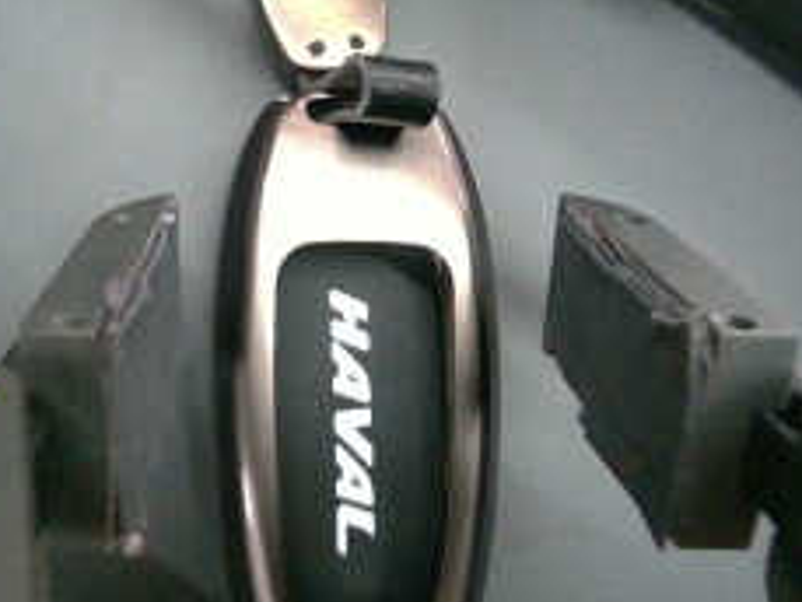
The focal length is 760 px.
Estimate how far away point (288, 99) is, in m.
0.11
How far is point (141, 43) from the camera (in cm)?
13.1
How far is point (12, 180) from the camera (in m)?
0.12
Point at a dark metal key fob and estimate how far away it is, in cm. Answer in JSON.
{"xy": [355, 306], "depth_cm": 9.4}
